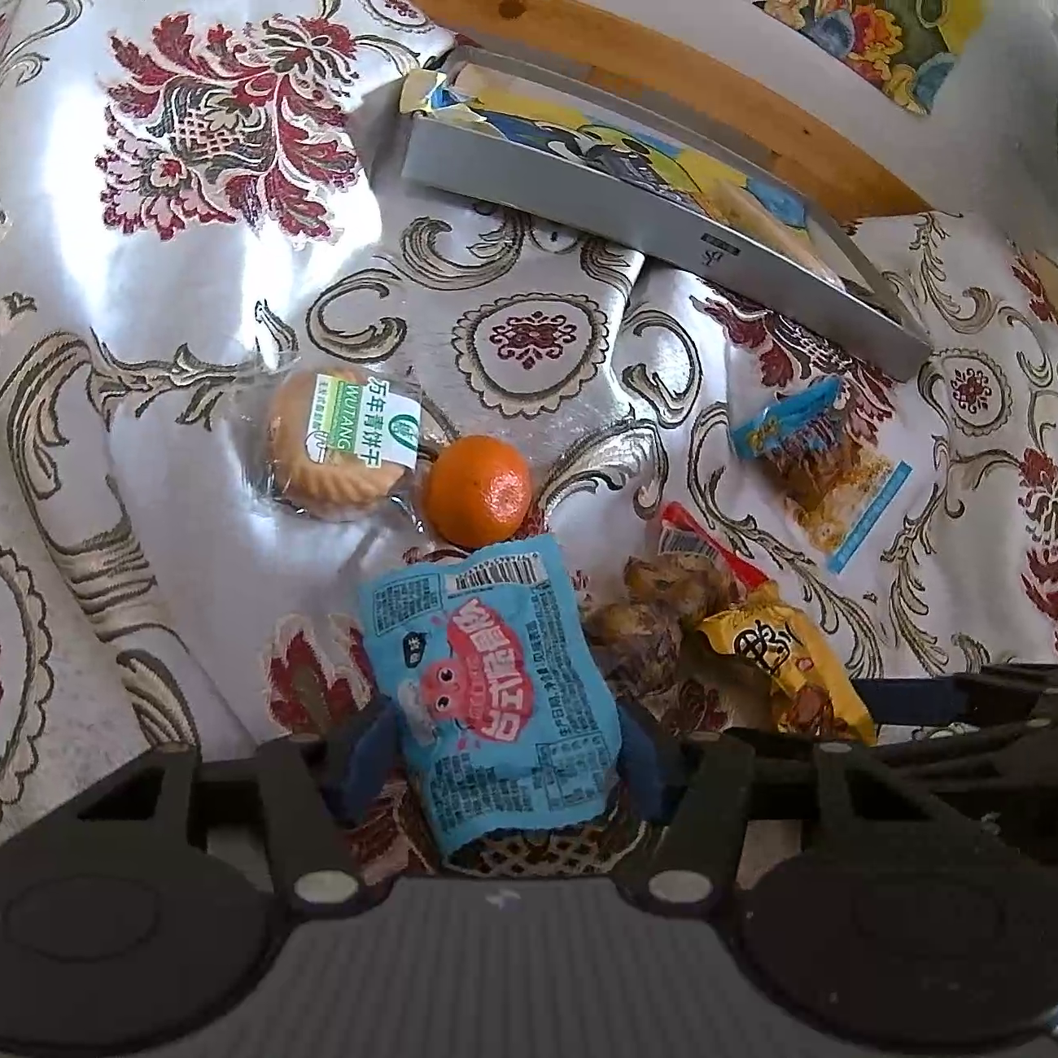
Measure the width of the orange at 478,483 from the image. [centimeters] It measures about 3.5 centimeters.
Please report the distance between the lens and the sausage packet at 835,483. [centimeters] Close to 28.0 centimeters.
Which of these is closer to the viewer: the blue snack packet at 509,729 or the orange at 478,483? Looks like the blue snack packet.
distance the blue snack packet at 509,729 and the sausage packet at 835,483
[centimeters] Approximately 23.9 centimeters.
